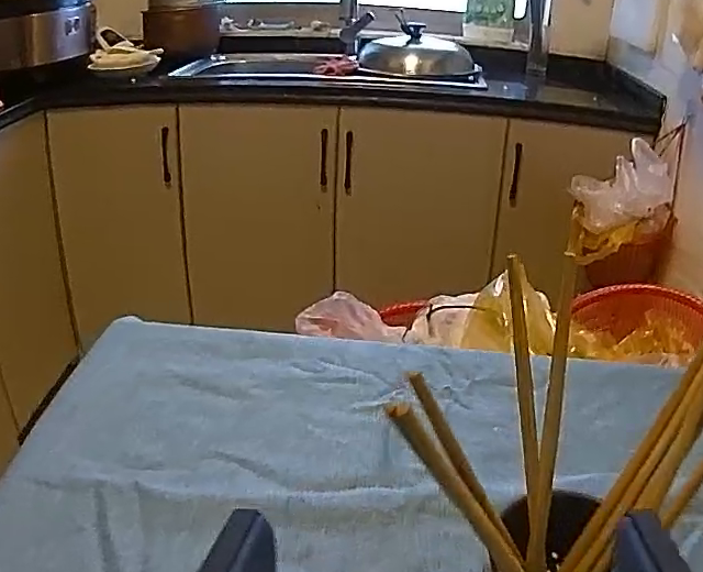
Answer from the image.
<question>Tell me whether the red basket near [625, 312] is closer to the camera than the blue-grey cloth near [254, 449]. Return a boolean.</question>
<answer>False</answer>
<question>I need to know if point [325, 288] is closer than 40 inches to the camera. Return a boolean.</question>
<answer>False</answer>
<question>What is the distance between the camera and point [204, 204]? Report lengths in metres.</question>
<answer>1.550 metres</answer>
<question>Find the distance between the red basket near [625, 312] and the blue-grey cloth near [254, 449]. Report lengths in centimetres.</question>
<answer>69.3 centimetres</answer>
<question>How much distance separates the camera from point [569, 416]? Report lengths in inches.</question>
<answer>20.9 inches</answer>
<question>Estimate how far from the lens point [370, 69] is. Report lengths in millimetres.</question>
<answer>1549 millimetres</answer>
